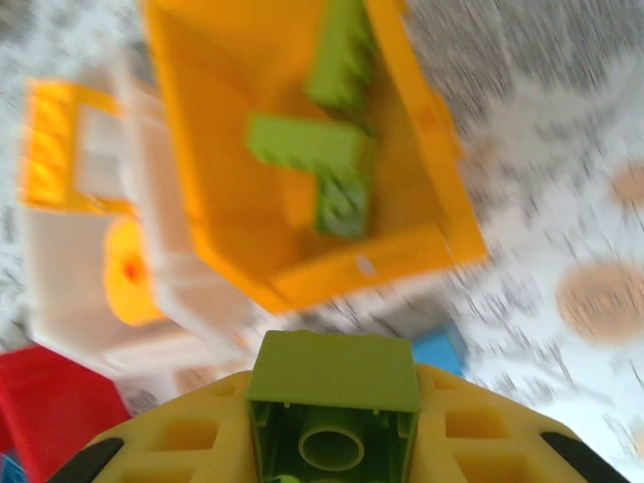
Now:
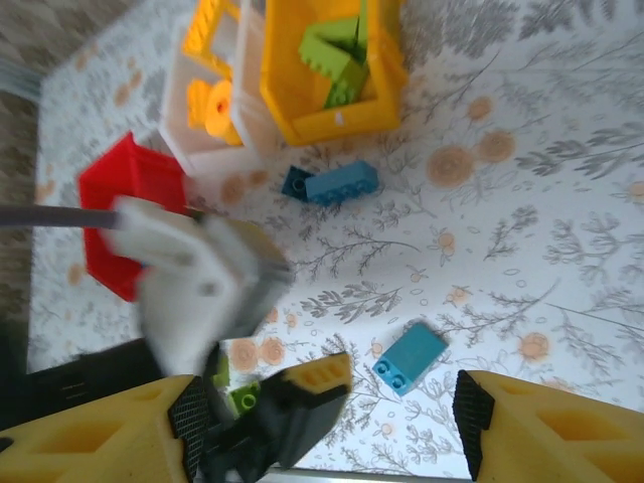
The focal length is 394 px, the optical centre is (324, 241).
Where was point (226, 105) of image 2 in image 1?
[142, 269]
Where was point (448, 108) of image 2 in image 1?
[564, 189]
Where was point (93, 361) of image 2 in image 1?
moved
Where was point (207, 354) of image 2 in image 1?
out of view
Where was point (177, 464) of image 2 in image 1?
on the gripper
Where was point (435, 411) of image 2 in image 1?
out of view
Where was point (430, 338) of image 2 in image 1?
out of view
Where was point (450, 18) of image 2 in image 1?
[509, 24]
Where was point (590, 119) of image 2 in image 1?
out of view
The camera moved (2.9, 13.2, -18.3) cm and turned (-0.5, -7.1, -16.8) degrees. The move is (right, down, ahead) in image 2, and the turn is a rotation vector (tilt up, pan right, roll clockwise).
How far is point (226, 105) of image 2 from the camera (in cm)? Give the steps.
Match in image 1: (142, 269)
Lens distortion: small
Corrected for the turn = (142, 269) rotated by (0.5, 7.1, 16.8) degrees = (198, 220)
Shift in y = 220 - 105 = 115 px
Pixels from centre = 220 - 241 = -21 px
Depth = (focal length * move down - pixels from centre * move ahead) / shift = (394 * 13.2 - (-21) * (-18.3)) / 115 = (5200.8 - 384.3) / 115 = 4816.5 / 115 = 41.9 cm
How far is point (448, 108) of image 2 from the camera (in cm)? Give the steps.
Match in image 1: (564, 189)
Lens distortion: small
Corrected for the turn = (564, 189) rotated by (0.5, 7.1, 16.8) degrees = (642, 266)
Shift in x = 642 - 448 = 194 px
Pixels from centre = 642 - 324 = 318 px
Depth = (focal length * move right - pixels from centre * move ahead) / shift = (394 * 2.9 - 318 * (-18.3)) / 194 = (1142.6 - (-5819.4)) / 194 = 6962 / 194 = 35.9 cm
